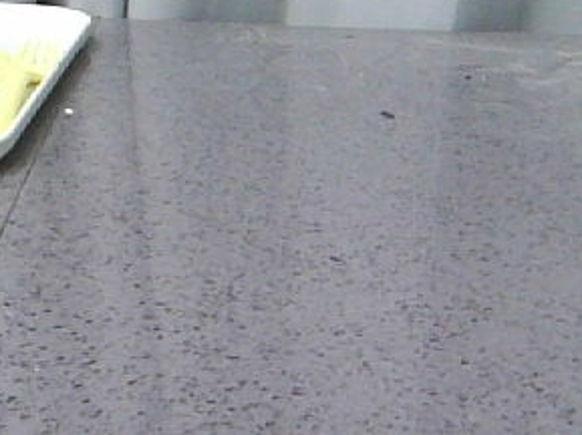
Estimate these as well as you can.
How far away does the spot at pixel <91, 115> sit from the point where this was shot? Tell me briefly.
About 496 mm.
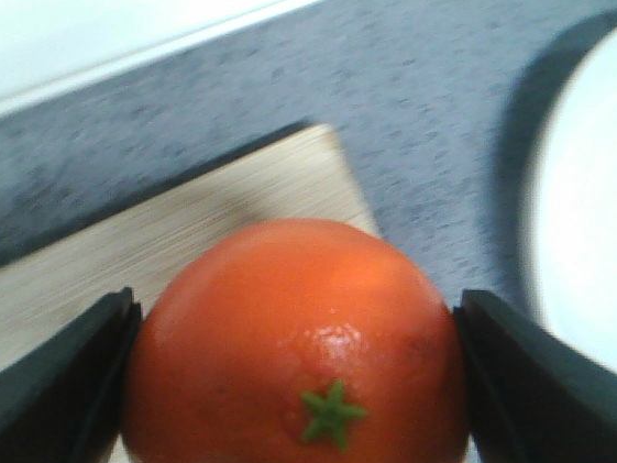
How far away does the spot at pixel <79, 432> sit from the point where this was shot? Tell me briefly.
About 86 mm.
